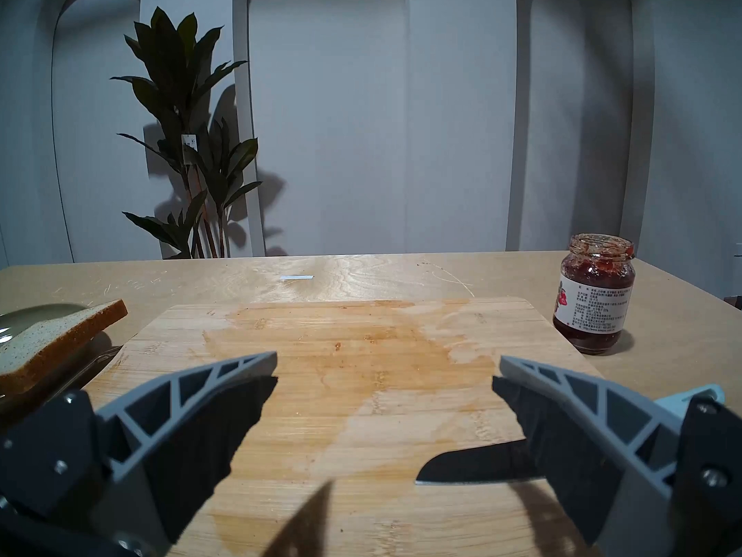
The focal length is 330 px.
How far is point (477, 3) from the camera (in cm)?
136.2
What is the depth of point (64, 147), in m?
1.604
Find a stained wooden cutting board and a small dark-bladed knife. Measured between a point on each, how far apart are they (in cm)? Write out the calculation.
Stained wooden cutting board: pixel (334, 352), depth ~ 24.0 cm
Small dark-bladed knife: pixel (471, 466), depth ~ 14.6 cm
Offset in the image plane ~ 8.2 cm
Depth offset = 24.0 - 14.6 = 9.4 cm
Straight-line distance = sqrt(offset in the image plane**2 + depth offset**2) = sqrt(8.2**2 + 9.4**2) = 12.5 cm
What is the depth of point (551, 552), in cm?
10.3
